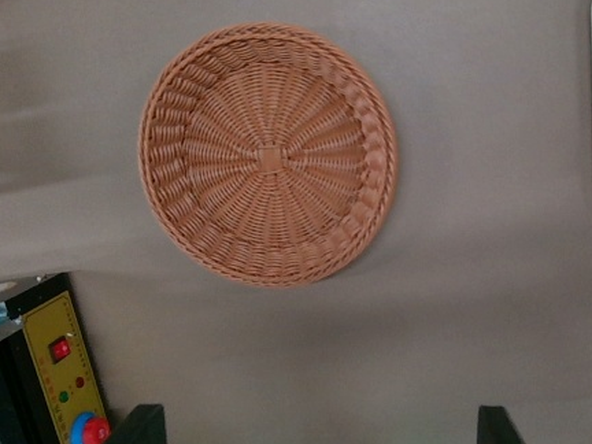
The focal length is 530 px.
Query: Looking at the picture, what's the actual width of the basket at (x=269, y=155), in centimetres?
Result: 28.8
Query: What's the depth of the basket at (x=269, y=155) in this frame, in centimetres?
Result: 63.0
